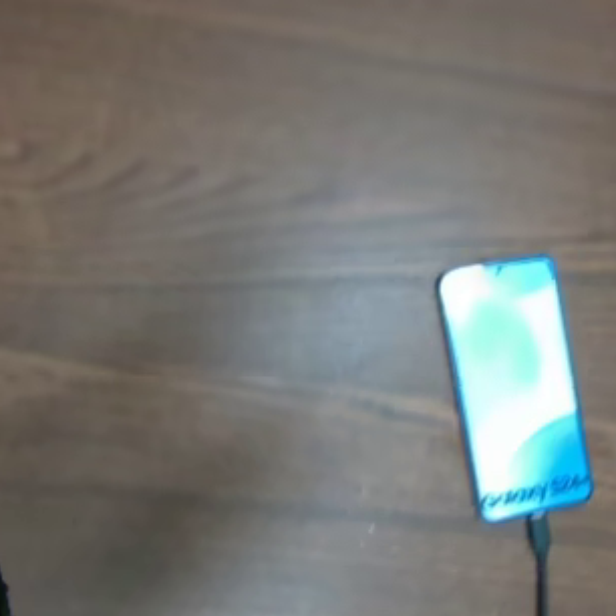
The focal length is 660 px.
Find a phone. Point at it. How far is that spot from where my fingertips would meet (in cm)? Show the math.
Where the fingertips would meet: pixel (319, 595), depth ≈ 9.5 cm
Phone: pixel (500, 294), depth ≈ 40.4 cm
Forward = object depth - fingertip depth = 40.4 - 9.5 = 30.9 cm
Right of the fingertips ≈ 10.9 cm
Down from the fingertips ≈ -7.6 cm
Straight-line distance = sqrt(forward^2 + right^2 + down^2) = sqrt(30.9^2 + 10.9^2 + (-7.6)^2) = 33.6 cm
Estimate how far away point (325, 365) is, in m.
0.399
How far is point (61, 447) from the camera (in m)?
0.380
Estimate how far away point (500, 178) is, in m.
0.414
